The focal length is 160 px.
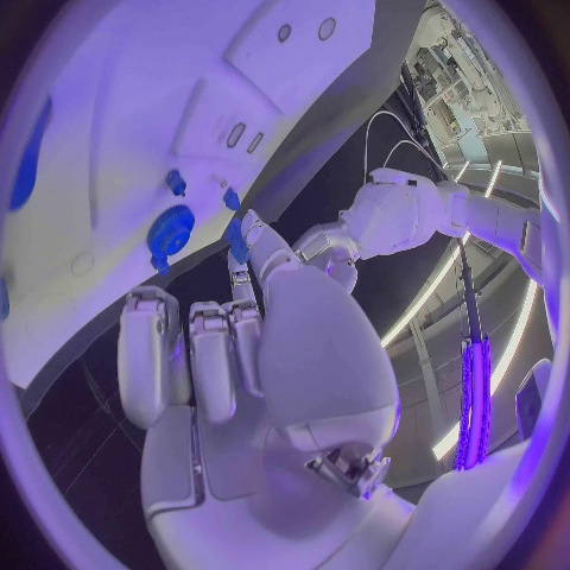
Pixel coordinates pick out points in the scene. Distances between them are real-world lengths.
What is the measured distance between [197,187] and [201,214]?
0.181 feet

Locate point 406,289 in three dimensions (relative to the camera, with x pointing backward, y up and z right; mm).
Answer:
(-1039, -26, 1011)

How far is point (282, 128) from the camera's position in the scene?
18.2 cm

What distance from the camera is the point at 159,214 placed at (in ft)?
0.44

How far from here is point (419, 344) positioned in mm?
1919

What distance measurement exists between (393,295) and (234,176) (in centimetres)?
129.0

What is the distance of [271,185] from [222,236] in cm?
14.8

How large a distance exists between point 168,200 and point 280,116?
151 millimetres

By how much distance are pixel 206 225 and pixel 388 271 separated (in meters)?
1.20

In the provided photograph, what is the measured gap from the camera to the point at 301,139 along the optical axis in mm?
255

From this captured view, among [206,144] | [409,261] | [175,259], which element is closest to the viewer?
[206,144]

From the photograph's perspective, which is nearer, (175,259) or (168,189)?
(168,189)

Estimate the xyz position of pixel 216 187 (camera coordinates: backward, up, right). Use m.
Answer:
(-0.188, 0.103, -0.082)

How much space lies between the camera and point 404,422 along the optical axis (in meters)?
1.78

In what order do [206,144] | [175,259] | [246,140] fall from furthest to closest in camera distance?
[175,259] > [246,140] > [206,144]

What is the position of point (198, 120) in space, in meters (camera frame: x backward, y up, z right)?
(-0.087, 0.099, -0.060)

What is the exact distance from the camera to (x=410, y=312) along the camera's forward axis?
187.7 cm

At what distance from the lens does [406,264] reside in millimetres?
990

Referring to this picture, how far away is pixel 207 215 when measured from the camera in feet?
0.74

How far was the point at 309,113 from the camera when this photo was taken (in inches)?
7.57

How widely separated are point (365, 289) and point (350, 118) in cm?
93.8

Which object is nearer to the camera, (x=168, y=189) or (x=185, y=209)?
(x=168, y=189)
